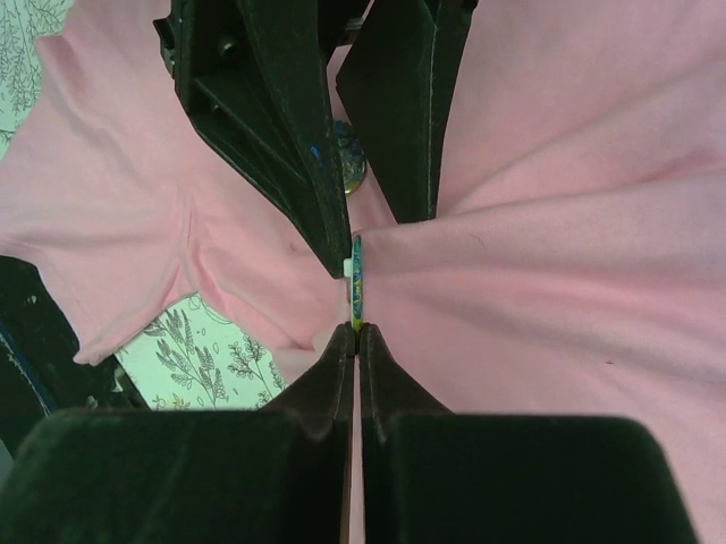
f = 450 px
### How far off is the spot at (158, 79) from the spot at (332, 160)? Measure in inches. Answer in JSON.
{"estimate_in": 8.4}

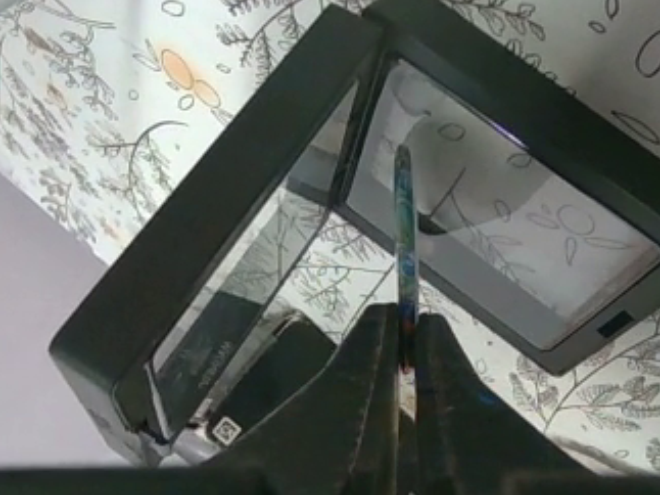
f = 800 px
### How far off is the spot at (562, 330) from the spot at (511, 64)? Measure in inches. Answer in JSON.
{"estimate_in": 2.5}

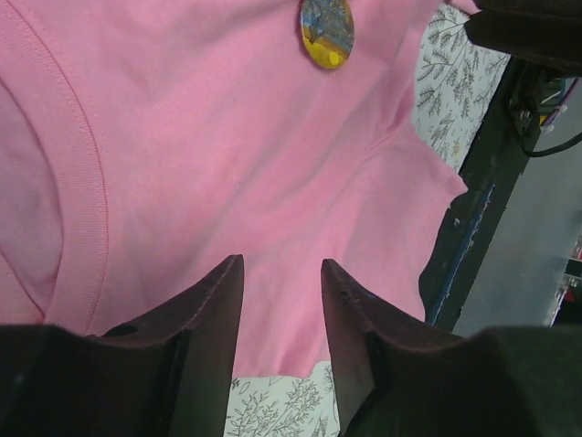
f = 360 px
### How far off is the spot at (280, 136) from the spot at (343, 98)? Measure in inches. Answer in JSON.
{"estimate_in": 2.1}

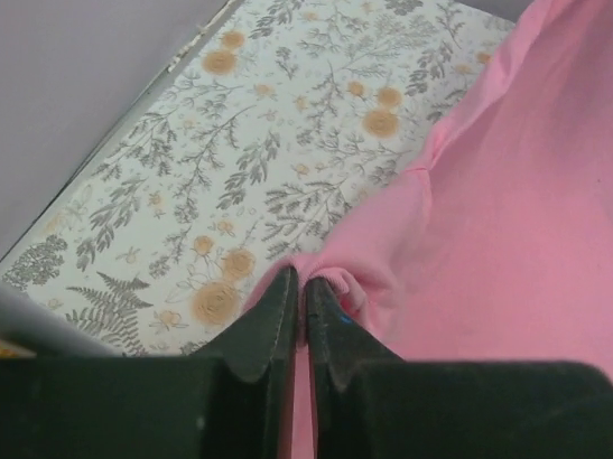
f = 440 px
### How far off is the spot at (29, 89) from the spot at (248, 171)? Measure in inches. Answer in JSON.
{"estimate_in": 7.9}

